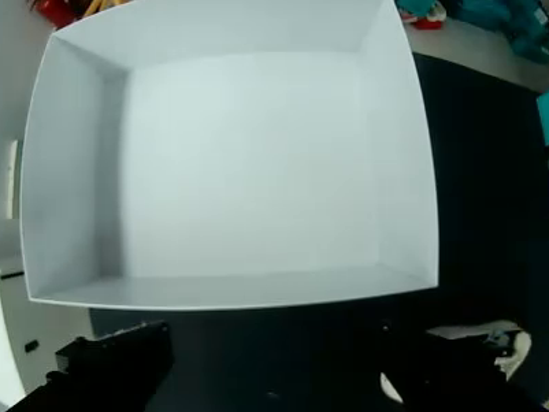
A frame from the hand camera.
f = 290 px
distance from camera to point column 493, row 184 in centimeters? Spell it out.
Thirty-five centimetres
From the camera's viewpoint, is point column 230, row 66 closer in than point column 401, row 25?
No
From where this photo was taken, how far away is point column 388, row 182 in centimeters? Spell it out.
Thirty centimetres
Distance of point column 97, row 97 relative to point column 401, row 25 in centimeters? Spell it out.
Thirty-nine centimetres
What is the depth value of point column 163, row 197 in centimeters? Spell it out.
Thirty-four centimetres
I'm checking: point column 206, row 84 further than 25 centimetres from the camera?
Yes
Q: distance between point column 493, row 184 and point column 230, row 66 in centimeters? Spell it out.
Forty-two centimetres
